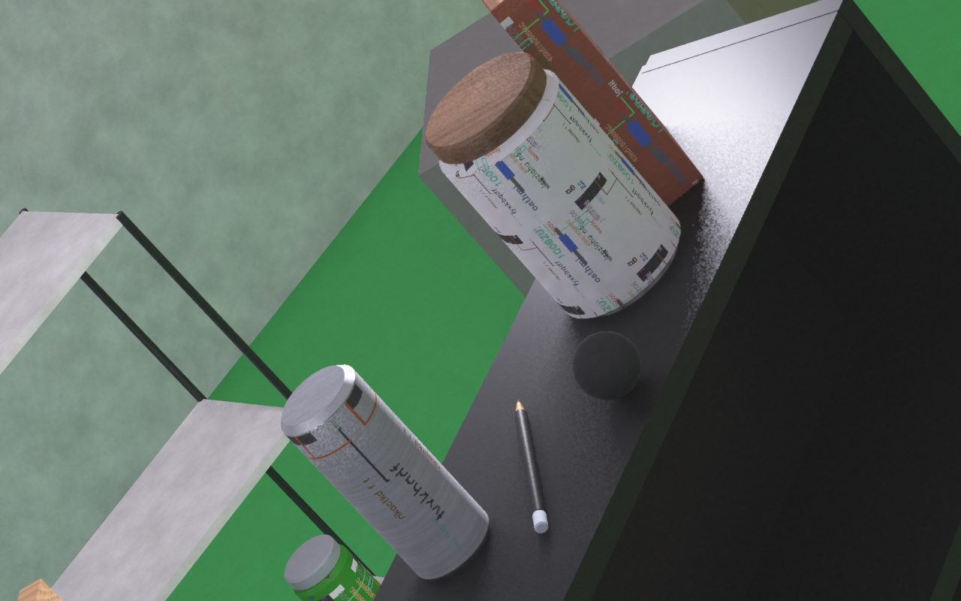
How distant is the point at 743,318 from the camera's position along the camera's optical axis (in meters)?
2.56

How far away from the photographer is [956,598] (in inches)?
104.78

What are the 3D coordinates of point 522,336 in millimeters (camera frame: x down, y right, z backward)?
(22, 25, -2381)

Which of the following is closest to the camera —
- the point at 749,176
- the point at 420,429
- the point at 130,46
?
the point at 749,176

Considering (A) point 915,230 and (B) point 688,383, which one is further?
(A) point 915,230

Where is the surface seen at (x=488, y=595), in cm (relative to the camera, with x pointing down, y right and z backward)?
(16.5, 0.4, -218.9)

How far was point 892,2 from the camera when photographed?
5389 millimetres

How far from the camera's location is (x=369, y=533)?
5260 mm

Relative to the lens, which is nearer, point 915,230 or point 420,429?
point 915,230

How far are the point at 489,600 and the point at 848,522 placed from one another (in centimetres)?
37.9

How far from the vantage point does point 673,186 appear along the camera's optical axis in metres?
2.38

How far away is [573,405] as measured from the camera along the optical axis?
2280mm

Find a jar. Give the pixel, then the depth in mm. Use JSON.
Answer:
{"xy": [552, 185], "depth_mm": 2274}

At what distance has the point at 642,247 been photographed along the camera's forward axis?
7.567 ft

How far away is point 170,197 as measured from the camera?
5828mm

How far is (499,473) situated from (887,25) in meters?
3.16

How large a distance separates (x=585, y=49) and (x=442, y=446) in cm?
299.8

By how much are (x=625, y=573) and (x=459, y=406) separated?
293.3 cm
